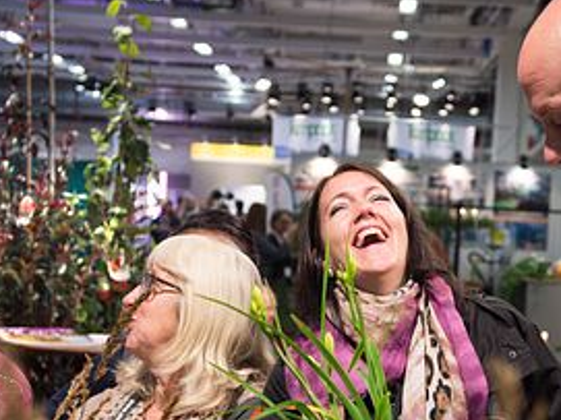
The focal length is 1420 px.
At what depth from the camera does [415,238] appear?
2.91m

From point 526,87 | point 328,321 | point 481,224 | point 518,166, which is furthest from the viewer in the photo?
point 518,166

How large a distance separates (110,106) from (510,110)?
675 inches

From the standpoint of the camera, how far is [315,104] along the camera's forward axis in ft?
101

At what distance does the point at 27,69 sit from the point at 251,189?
19.3m

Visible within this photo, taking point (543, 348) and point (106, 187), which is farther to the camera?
point (106, 187)

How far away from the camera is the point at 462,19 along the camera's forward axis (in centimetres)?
2259

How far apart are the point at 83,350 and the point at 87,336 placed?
0.06 m

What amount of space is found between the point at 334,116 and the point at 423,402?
75.5 feet

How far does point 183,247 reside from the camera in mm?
2865

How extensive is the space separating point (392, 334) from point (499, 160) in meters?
21.4

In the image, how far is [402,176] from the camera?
911 inches

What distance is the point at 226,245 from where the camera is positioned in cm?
289

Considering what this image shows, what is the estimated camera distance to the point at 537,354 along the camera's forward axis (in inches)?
109

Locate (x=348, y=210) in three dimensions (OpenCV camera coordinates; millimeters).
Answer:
(138, 0, 2867)

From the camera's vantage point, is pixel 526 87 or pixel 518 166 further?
pixel 518 166

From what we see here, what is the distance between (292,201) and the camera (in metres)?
17.8

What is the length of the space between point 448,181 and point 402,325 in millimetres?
20389

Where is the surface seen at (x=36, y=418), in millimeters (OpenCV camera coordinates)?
(-116, 100, 686)

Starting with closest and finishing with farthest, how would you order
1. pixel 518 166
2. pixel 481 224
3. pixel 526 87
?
pixel 526 87 < pixel 481 224 < pixel 518 166

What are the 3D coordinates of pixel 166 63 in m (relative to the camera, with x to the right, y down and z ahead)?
(-2.14, -2.78, 27.38)

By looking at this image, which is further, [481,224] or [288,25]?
[288,25]

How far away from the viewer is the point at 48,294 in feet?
18.2
